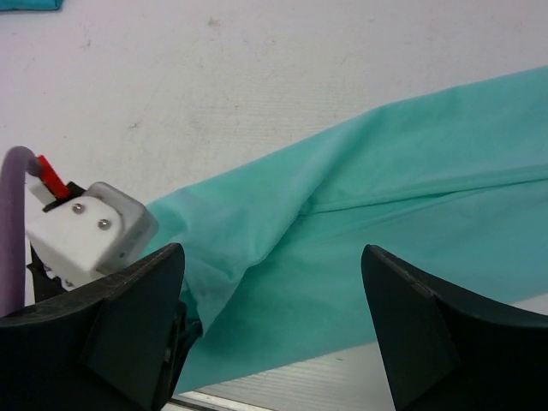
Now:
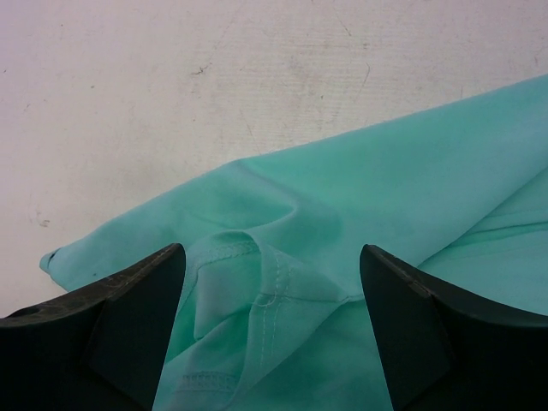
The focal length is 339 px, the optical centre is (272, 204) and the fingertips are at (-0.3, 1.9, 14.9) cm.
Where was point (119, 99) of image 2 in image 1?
[82, 145]
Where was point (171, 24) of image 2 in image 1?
[117, 92]
